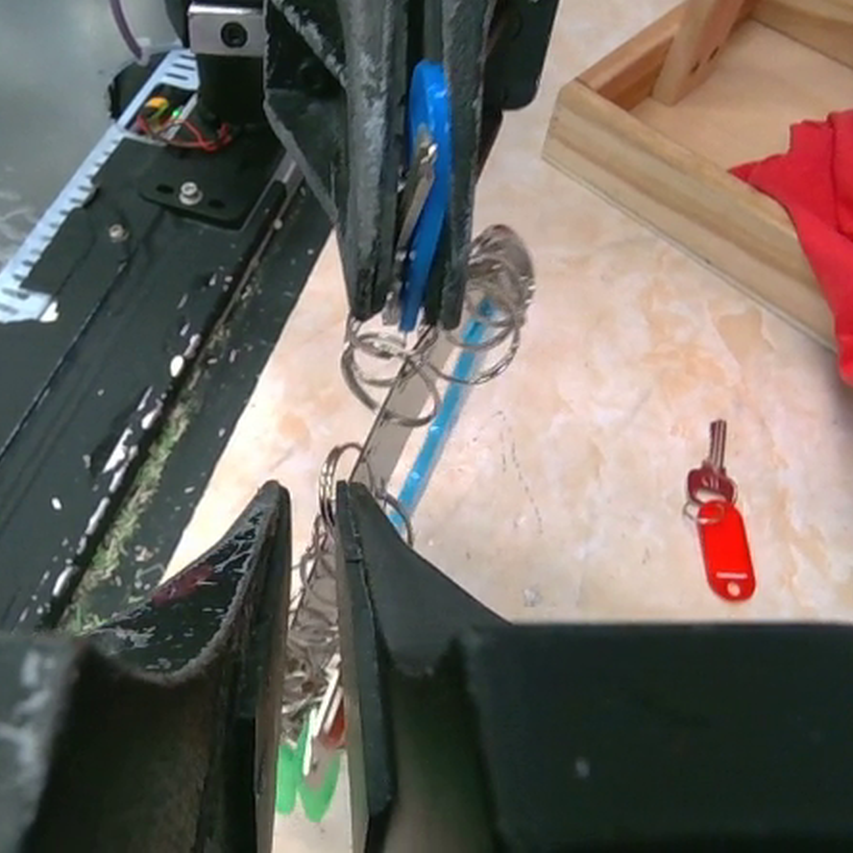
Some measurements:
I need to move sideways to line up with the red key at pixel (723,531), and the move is 190 mm right.
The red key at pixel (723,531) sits 360 mm from the camera.
